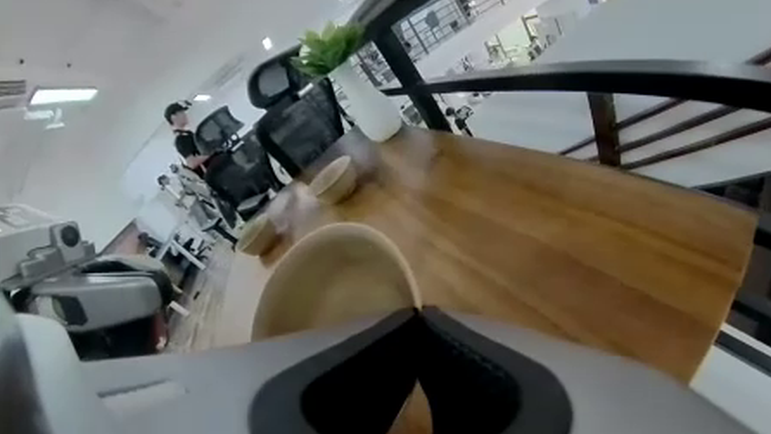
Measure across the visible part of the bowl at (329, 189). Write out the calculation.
True span ~ 10.3 cm
Edges: (318, 199), (353, 165)
Apparent span = sqrt((353 - 318)**2 + (199 - 165)**2) = 49 px
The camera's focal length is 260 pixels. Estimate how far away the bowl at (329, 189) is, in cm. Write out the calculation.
Depth = focal length * true span / apparent span = 260 * 10.3 / 49 = 54.7 cm
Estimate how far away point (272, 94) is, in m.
0.942
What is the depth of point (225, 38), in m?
3.604
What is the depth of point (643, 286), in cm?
14.7
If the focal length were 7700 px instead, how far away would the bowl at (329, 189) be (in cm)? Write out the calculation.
Depth = focal length * true span / apparent span = 7700 * 10.3 / 49 = 1618.6 cm
